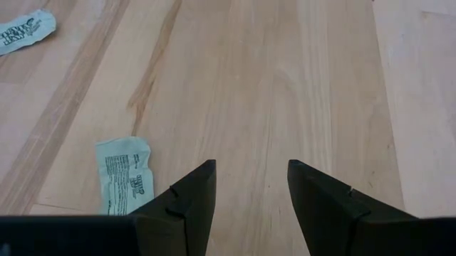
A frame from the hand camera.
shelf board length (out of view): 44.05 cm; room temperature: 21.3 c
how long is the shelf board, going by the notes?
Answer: 44.05 cm
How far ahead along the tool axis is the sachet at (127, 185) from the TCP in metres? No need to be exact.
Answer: approximately 0.03m
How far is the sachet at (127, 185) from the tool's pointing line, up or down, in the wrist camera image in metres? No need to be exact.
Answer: down: 0.03m
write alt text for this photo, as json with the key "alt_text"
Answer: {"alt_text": "two small pale packets with dark printing on a wooden surface, with black gripper fingers at the bottom"}
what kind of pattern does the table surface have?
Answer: it has a light wood grain with some darker brown streaks running along it.
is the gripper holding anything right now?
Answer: no, nothing
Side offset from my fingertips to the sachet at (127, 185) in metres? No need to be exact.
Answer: left: 0.07m
